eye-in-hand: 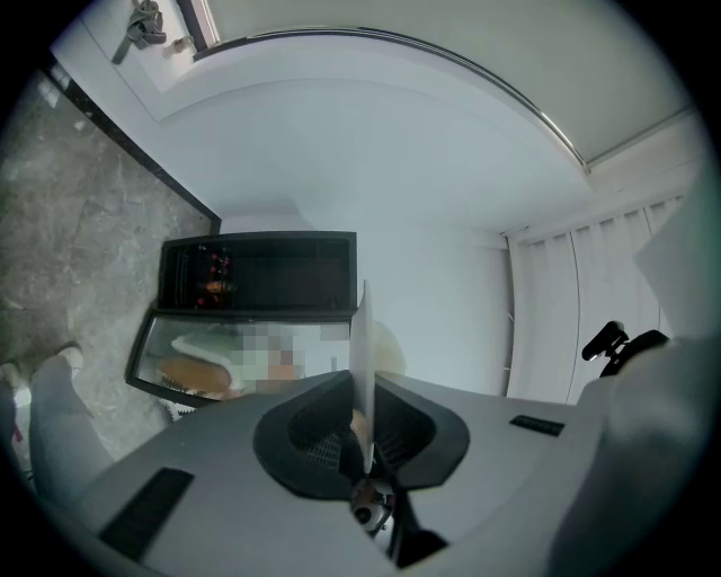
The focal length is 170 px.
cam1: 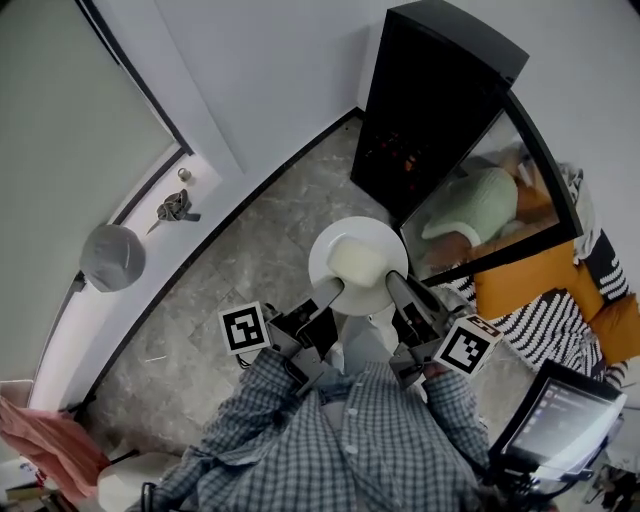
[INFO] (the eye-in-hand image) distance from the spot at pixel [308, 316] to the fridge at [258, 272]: 525mm.
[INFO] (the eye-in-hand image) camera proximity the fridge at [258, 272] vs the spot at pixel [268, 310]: The spot at pixel [268, 310].
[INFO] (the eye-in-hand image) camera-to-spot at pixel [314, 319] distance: 607mm.
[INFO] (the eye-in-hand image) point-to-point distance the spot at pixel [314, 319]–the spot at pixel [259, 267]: 553mm.
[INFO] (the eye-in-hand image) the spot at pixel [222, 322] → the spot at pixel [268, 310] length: 208mm.
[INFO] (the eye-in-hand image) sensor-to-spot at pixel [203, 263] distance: 681mm.
